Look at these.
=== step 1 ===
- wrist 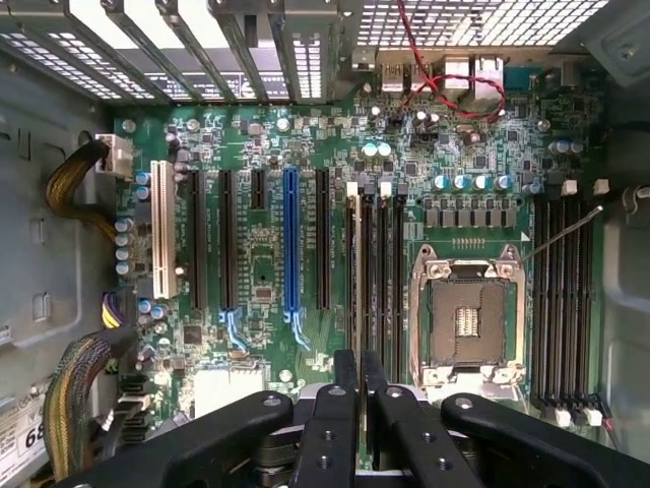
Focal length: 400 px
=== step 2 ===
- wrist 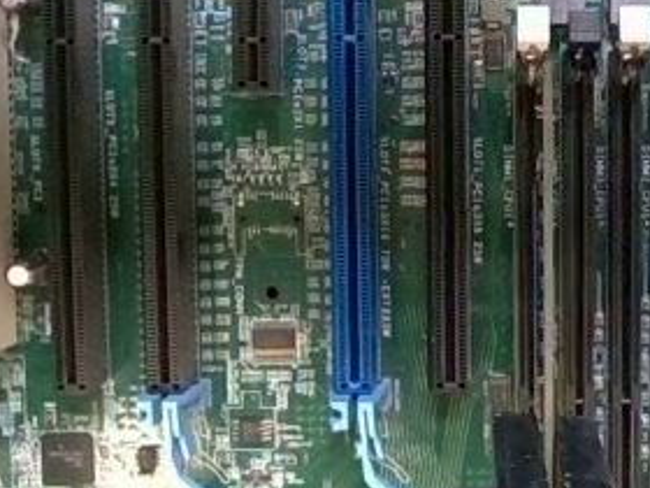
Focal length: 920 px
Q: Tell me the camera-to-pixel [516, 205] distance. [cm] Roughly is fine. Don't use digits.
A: twenty centimetres
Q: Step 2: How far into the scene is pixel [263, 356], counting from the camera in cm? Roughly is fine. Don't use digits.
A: twenty-one centimetres
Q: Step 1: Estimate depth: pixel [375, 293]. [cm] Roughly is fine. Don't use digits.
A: twenty-six centimetres
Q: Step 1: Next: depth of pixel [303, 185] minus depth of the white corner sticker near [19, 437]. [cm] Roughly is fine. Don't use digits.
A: seven centimetres
